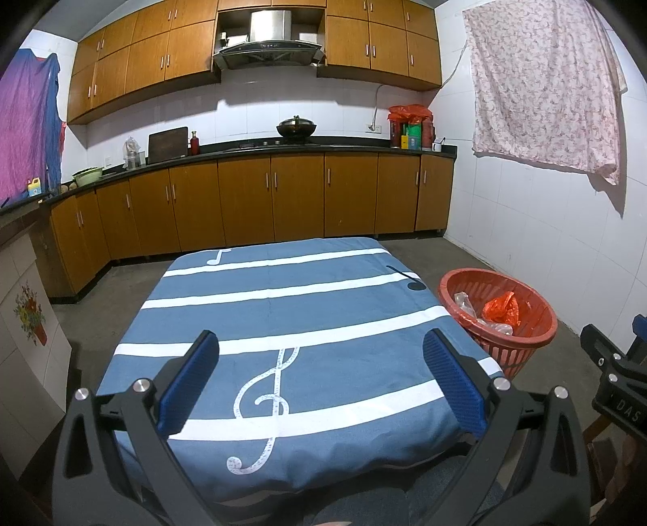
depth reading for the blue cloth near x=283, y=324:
0.36 meters
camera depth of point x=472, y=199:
1.70 meters
